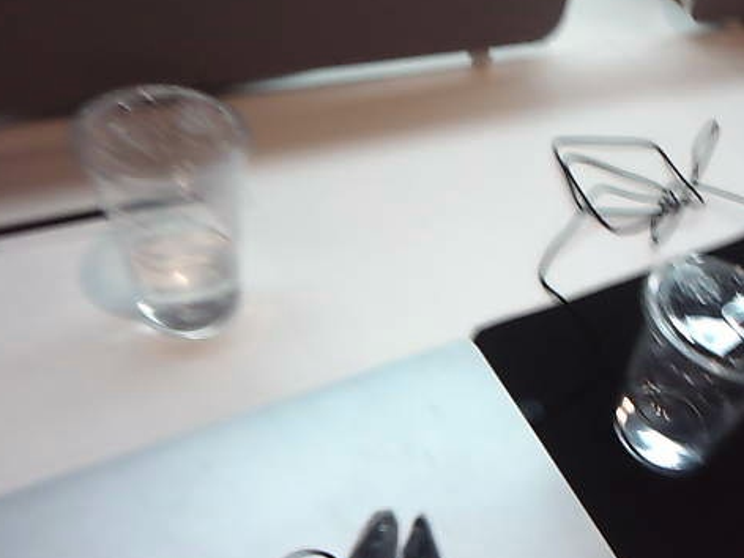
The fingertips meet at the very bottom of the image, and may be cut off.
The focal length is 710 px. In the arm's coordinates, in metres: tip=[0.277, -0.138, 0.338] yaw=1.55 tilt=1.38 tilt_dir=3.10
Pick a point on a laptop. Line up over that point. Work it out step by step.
Laptop: pixel (193, 508)
Going straight down, the gripper lands: below the image
Gap right in the image: about -0.111 m
Gap up in the image: about 0.165 m
Image right, in the arm's axes = (cos(yaw), sin(yaw)) = (cos(1.55), sin(1.55)) = (0.021, 1.000)
Image up, in the arm's axes = (-sin(yaw), cos(yaw)) = (-1.000, 0.021)
Move = gap right * image right + gap up * image up = -0.111 * (0.021, 1.000) + 0.165 * (-1.000, 0.021) = (-0.167, -0.108) m
New position = tip + move = (0.277, -0.138) + (-0.167, -0.108) = (0.110, -0.246) m
Length of the move = sqrt((-0.167)^2 + (-0.108)^2) = 0.199 m
Lined up to begin with (within 0.02 m)? 0.199 >= 0.02, so no
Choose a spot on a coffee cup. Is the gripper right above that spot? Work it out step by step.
Coffee cup: pixel (711, 357)
Going straight down, the gripper lands: below the image
Gap right in the image: about 0.160 m
Gap up in the image: about 0.217 m
Image right, in the arm's axes = (cos(yaw), sin(yaw)) = (cos(1.55), sin(1.55)) = (0.021, 1.000)
Image up, in the arm's axes = (-sin(yaw), cos(yaw)) = (-1.000, 0.021)
Move = gap right * image right + gap up * image up = 0.160 * (0.021, 1.000) + 0.217 * (-1.000, 0.021) = (-0.214, 0.165) m
New position = tip + move = (0.277, -0.138) + (-0.214, 0.165) = (0.063, 0.027) m
Length of the move = sqrt((-0.214)^2 + 0.165^2) = 0.270 m
Lined up (within 0.02 m)? 0.270 >= 0.02, so no
